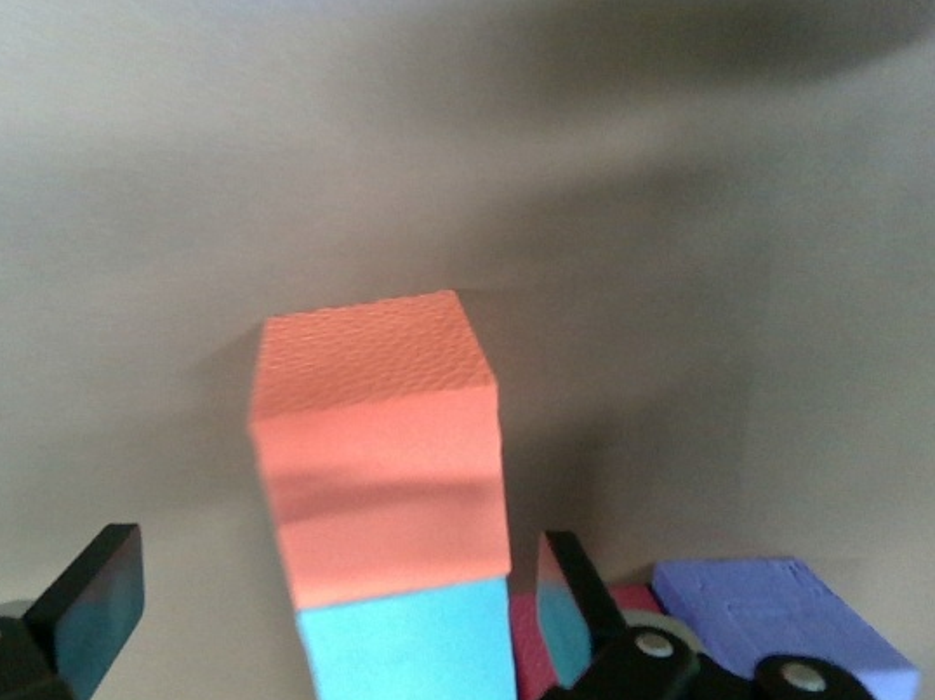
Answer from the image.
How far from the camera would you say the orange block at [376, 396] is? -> Approximately 15.3 centimeters.
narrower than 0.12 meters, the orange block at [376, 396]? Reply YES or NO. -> YES
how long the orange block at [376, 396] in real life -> Best guess, 8.1 centimeters.
